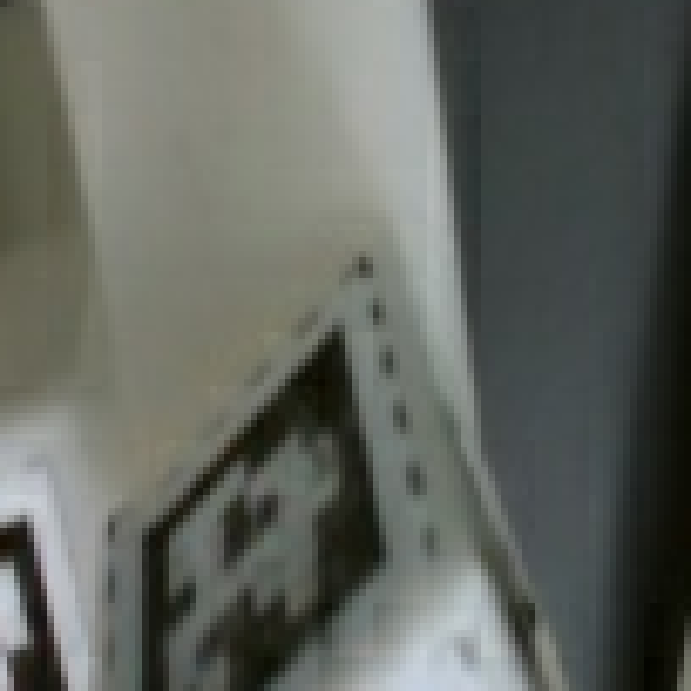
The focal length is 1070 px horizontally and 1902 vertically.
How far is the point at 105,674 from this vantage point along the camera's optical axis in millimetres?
77

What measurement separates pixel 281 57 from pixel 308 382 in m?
0.015

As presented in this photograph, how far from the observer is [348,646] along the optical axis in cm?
6.3

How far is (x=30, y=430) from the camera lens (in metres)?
0.088

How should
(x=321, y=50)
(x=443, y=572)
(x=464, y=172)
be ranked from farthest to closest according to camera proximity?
(x=464, y=172)
(x=321, y=50)
(x=443, y=572)

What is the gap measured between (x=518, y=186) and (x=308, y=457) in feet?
0.420

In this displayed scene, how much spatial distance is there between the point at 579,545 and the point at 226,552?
0.153 metres

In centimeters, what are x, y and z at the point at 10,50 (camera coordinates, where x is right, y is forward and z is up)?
(-5.5, 17.2, 2.7)

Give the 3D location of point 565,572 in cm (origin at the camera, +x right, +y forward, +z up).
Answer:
(4.4, 21.9, -2.5)

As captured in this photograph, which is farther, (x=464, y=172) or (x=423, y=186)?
(x=464, y=172)

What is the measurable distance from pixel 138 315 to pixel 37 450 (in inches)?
0.43

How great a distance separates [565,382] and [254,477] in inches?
5.46

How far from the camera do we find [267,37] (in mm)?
82

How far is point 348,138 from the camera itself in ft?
0.277

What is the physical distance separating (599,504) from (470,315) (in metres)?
0.036

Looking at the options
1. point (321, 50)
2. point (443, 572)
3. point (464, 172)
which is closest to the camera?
point (443, 572)

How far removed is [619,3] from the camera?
19.1 centimetres

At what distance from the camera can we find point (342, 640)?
0.209 feet

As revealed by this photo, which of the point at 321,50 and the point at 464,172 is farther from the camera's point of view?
the point at 464,172

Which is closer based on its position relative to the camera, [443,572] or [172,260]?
[443,572]

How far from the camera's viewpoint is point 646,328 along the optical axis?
0.682 ft

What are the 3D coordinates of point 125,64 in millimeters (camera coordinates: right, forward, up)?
(-17, 81, 12)

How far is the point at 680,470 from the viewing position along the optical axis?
217mm
